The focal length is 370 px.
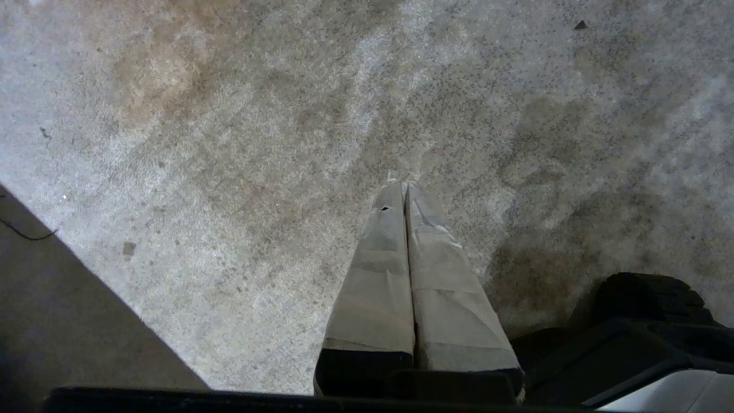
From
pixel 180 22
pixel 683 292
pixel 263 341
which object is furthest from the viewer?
pixel 263 341

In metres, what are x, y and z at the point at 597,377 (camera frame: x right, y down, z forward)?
(0.193, 0.137, 0.307)

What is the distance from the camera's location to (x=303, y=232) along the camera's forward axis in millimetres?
526

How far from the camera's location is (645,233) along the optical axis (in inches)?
19.90

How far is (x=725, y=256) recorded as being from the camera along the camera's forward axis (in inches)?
19.96

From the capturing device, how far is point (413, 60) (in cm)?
47.3

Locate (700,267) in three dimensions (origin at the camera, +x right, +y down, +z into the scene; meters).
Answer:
(0.466, 0.074, 0.512)

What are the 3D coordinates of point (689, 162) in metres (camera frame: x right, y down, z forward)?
(0.426, -0.067, 0.483)

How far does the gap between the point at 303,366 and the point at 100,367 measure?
326mm

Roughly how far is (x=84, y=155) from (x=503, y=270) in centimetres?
61.4

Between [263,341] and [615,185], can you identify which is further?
[263,341]

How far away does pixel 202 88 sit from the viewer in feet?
1.612

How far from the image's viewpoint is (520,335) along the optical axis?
0.545 m

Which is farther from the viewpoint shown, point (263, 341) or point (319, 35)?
point (263, 341)

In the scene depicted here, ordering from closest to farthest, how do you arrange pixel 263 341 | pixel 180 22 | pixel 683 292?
pixel 683 292
pixel 180 22
pixel 263 341

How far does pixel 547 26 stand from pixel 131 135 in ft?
1.860

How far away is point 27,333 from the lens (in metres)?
0.580

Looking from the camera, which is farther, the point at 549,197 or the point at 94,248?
the point at 94,248

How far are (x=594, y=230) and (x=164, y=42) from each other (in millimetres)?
630

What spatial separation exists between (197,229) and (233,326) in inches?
6.18

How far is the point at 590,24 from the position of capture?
455 mm

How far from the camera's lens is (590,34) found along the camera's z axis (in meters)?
0.457

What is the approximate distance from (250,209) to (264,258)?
74mm
